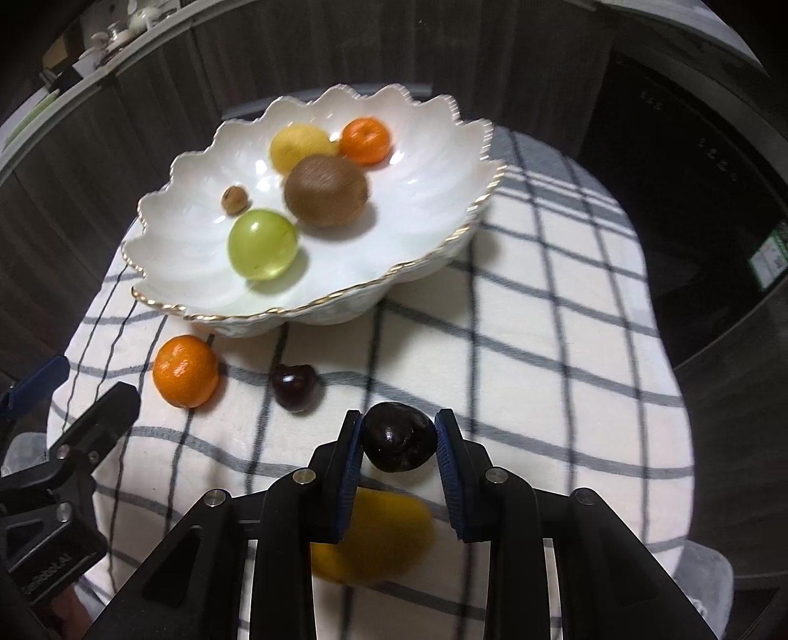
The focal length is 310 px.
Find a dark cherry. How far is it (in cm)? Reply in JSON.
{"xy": [399, 437], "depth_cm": 10.1}
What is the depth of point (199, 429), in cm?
15.6
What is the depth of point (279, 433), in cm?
15.8
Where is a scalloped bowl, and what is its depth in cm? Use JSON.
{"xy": [443, 162], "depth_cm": 21.9}
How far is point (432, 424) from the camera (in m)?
0.113
